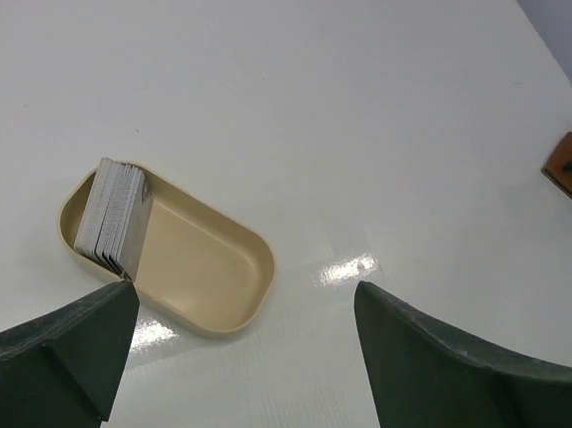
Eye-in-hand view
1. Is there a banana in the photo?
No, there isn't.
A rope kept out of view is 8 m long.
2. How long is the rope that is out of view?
8 m
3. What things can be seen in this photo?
A beige tray, a stack of thin grey-white pieces, a pale tabletop, dark gripper fingers, and part of a brown object.
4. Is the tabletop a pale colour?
Yes, it is.
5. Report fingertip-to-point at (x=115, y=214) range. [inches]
7.9 inches
